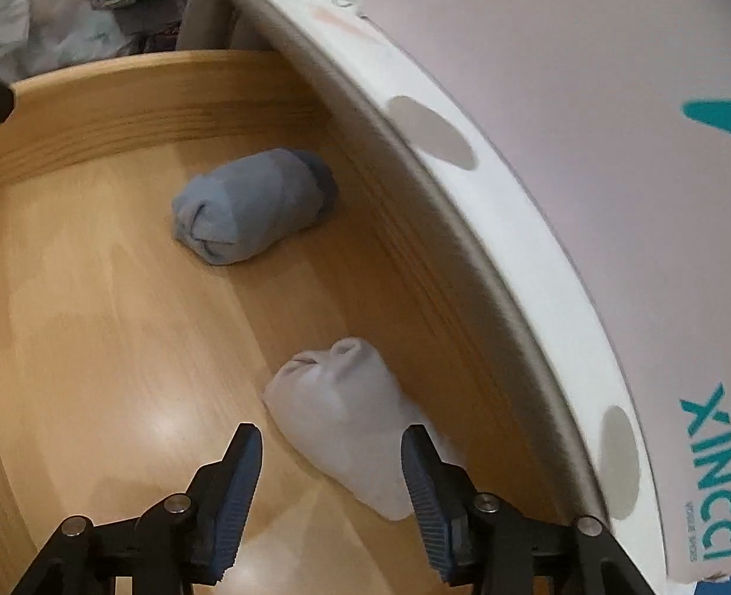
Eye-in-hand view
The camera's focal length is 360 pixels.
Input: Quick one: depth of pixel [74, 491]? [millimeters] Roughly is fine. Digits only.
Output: 109
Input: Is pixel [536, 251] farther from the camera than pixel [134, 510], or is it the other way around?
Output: pixel [134, 510]
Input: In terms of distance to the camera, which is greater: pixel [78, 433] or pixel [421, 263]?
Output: pixel [421, 263]
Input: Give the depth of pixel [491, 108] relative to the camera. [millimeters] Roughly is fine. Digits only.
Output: 118
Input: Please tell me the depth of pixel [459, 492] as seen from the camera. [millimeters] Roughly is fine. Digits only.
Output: 78
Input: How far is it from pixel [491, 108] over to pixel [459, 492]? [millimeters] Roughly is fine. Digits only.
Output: 127
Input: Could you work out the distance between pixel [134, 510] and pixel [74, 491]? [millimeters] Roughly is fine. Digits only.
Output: 32
